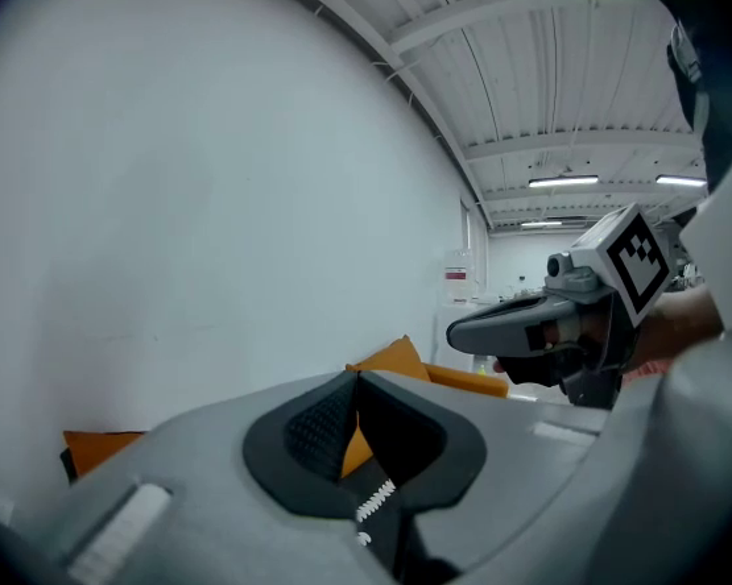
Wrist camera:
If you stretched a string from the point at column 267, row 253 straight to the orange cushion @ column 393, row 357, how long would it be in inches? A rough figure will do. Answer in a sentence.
In the real scene, the point at column 267, row 253 and the orange cushion @ column 393, row 357 are separated by 30 inches, point to point.
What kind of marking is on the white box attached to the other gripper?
It has a black and white square marker, like a simple pixelated code.
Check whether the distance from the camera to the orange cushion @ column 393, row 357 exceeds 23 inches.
yes
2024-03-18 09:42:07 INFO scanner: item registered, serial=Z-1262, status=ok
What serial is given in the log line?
The serial is Z-1262.
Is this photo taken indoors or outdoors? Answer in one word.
Indoors
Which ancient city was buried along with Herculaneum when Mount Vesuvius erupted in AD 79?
Pompeii was buried along with Herculaneum by the eruption.
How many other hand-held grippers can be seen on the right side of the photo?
There is one other gripper on the right.
